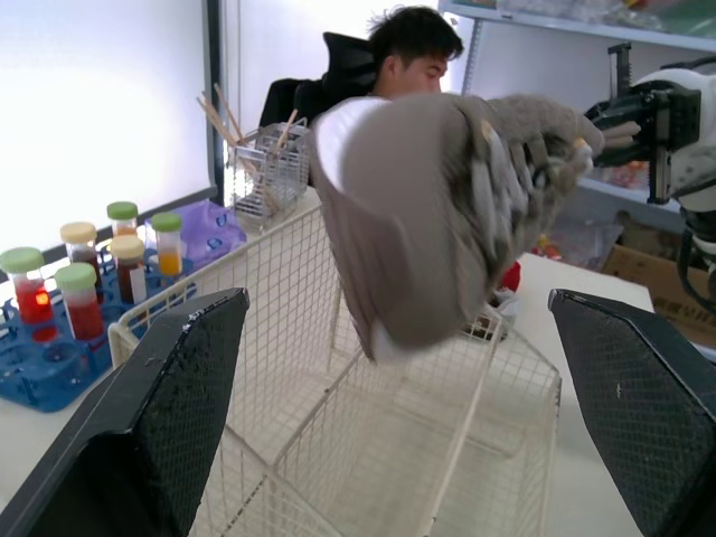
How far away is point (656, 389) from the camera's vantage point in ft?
0.213

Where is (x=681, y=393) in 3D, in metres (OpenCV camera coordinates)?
(0.044, 0.018, 0.060)

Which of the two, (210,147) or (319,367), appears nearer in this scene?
(319,367)

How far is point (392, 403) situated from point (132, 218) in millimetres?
378

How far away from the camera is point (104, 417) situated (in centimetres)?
5.7

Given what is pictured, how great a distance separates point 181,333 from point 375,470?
0.373 m

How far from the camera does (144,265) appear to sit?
0.530 meters

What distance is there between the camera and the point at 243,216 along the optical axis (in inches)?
29.06

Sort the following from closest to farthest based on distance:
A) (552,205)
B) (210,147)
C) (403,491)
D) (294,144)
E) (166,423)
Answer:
(166,423), (552,205), (403,491), (294,144), (210,147)

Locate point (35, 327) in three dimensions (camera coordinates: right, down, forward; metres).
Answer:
(-0.319, 0.061, 0.426)

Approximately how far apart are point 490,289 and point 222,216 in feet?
1.756

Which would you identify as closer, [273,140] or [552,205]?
[552,205]

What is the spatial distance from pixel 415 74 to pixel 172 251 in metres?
0.861

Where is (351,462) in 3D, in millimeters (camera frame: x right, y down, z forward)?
(-8, 179, 399)

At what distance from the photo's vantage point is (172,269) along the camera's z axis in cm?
53.6

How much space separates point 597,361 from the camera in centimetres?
8.2

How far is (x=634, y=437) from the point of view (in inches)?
2.78

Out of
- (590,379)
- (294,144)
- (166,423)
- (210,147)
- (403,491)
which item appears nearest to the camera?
(166,423)

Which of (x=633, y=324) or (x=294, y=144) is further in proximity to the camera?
(x=294, y=144)

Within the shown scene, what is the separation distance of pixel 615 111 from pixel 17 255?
0.520m

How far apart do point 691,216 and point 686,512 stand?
353 mm

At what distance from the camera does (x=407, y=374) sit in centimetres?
49.4

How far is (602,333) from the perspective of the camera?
81 mm
